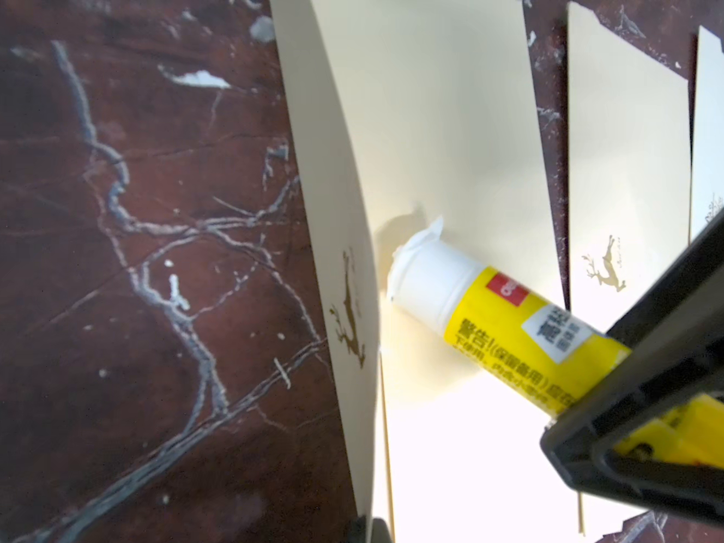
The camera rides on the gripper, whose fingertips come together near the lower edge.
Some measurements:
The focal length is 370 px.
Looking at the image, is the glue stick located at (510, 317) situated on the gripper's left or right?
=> right
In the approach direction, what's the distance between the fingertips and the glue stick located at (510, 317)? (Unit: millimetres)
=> 25 mm
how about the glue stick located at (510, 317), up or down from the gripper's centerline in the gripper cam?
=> up
